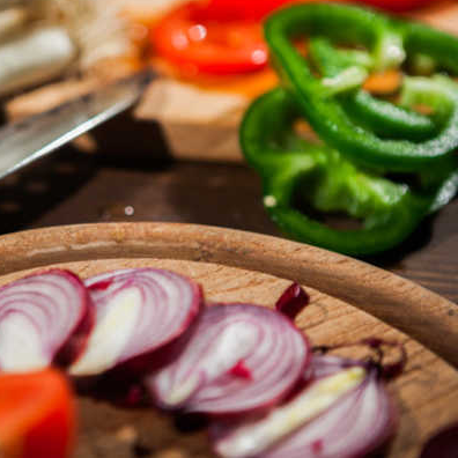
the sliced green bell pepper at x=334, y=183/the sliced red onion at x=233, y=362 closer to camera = sliced red onion
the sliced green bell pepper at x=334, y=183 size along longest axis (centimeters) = 8
